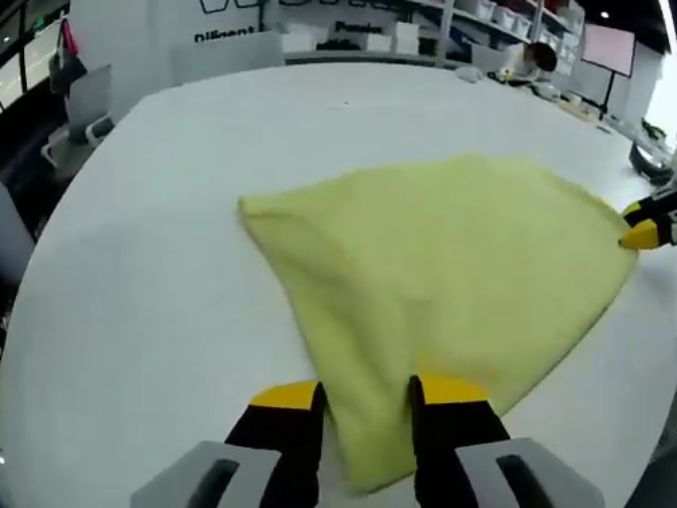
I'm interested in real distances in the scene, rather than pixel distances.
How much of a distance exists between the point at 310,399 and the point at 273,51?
3.809 ft

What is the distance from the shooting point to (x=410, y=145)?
0.318 meters

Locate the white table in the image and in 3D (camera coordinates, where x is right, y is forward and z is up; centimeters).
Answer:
(159, 266), at (-13.0, 17.6, -0.9)

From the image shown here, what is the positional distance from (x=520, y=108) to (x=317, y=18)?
231.0cm

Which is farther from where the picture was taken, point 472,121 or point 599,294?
point 472,121

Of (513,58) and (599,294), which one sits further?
(513,58)

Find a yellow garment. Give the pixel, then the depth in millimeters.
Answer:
(454, 266), 177 millimeters

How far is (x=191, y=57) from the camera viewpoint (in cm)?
73.1

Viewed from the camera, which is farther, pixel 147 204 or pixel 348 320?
pixel 147 204

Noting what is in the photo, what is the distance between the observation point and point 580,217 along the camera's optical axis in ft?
0.751

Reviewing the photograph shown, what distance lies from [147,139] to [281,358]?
441 mm

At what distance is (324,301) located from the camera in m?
0.156

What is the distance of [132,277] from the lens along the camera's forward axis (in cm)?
16.8

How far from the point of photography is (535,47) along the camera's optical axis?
49.22 inches

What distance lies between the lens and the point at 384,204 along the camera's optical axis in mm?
223

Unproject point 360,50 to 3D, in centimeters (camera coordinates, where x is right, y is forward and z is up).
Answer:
(14.5, 196.9, 172.9)

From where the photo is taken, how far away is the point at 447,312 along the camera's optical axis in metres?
0.151

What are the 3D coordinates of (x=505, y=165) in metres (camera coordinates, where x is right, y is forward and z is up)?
(0.206, 0.299, 0.111)

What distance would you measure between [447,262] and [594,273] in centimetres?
14.7
